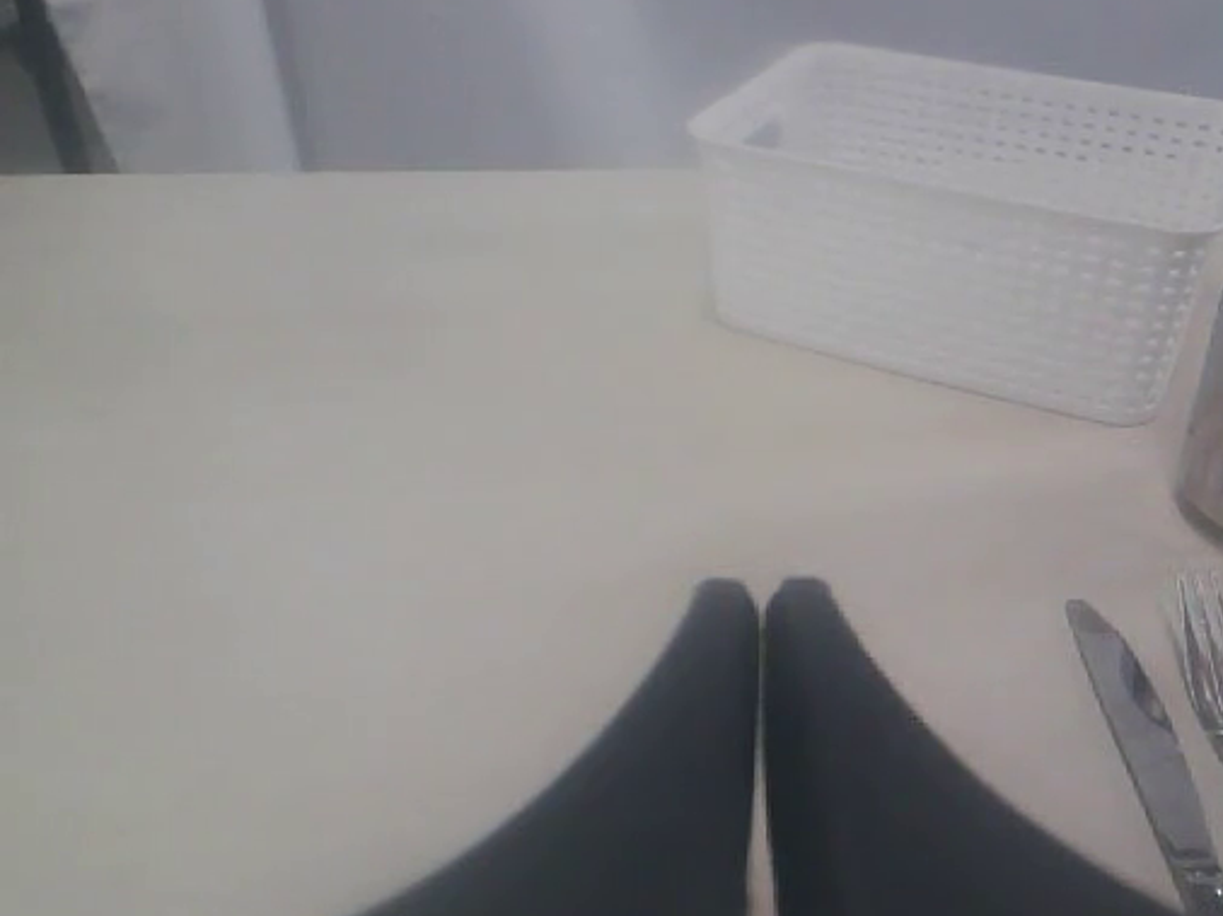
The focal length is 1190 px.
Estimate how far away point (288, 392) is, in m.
0.493
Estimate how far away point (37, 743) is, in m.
0.343
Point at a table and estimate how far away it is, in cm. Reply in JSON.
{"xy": [366, 453], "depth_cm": 45.8}
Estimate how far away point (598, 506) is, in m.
0.431
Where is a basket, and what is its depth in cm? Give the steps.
Position in the image: (968, 218)
Opposite edges: (706, 192), (1203, 268)
Apparent span = √((1203 − 706)² + (268 − 192)²) = 503 px
Real span ≈ 19.8 cm
Distance = focal length × real span / apparent span = 1190 × 19.8 / 503 = 46.8 cm
